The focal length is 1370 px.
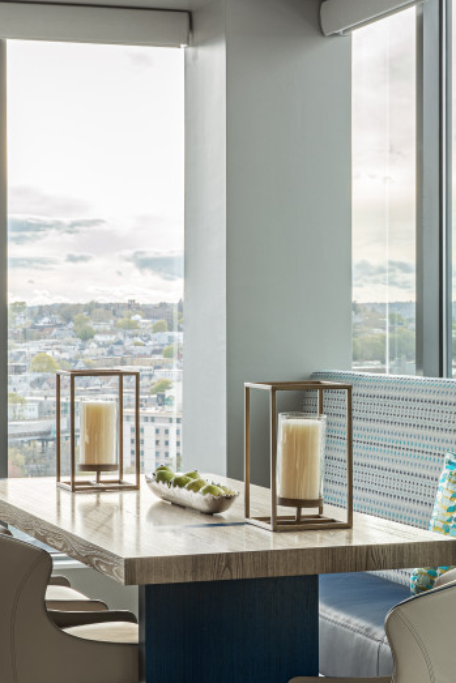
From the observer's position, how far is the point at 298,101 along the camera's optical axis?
5.12m

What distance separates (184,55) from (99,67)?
0.34 meters

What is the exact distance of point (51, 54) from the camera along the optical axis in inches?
211

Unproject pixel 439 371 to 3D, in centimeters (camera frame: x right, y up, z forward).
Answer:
(74, -11, 479)

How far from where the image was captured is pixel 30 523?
3.43 meters

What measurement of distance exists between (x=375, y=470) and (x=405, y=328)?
2.40 feet

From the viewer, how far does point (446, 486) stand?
372 cm

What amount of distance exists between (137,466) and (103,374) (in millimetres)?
276

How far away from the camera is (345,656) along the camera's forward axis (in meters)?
3.66

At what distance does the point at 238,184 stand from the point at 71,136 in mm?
784

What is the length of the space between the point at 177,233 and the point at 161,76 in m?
0.62

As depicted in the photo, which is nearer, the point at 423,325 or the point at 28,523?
the point at 28,523

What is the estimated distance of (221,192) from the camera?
5079 mm

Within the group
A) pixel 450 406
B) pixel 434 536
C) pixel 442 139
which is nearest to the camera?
pixel 434 536

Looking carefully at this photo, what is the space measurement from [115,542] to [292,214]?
2385 mm

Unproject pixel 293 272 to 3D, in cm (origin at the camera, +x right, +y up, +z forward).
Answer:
(24, 26, 513)

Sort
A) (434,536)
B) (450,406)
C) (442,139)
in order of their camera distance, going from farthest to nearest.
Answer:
(442,139) → (450,406) → (434,536)

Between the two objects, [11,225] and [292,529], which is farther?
[11,225]

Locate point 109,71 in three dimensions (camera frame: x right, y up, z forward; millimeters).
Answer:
(-467, 1065, 5434)

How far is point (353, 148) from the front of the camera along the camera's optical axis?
17.3ft

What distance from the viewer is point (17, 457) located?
210 inches

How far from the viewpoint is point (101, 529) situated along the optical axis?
316 centimetres
